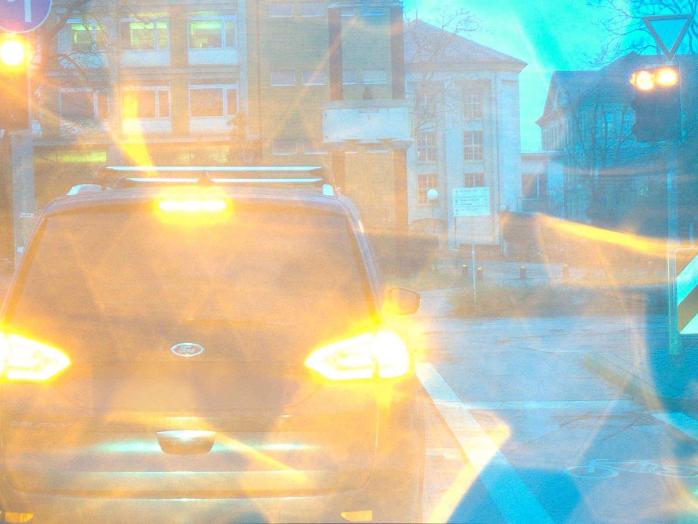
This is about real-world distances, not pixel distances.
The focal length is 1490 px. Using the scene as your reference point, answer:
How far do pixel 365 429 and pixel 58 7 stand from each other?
8.73 m

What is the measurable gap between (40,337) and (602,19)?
38.8 feet

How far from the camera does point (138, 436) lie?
18.0 feet

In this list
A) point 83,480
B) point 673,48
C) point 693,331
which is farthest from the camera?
point 673,48

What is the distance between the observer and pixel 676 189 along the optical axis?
13254 mm

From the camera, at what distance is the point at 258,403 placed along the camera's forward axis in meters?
5.50

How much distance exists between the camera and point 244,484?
5.50 metres

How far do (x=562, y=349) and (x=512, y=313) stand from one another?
0.55 m

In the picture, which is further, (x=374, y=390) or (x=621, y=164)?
(x=621, y=164)

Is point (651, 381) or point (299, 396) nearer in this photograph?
point (299, 396)

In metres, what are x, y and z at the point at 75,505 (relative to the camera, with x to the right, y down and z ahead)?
(-1.01, 0.90, 5.54)

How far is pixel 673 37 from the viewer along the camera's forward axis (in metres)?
16.2

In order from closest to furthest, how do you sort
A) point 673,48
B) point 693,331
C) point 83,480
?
point 83,480 < point 693,331 < point 673,48

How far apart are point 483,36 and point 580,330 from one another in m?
4.40

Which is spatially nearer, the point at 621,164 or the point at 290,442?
the point at 290,442

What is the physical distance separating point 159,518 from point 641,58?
8.80 m

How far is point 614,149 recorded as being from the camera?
43.7 feet

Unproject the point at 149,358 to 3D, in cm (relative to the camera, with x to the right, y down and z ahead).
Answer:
(-74, 35, 551)

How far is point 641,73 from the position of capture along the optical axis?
1632 cm

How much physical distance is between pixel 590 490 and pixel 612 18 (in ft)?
18.5

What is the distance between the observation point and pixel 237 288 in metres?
5.54

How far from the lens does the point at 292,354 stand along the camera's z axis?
5.53m

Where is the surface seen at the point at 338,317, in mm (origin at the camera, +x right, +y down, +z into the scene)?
(-40, 204, 5569)
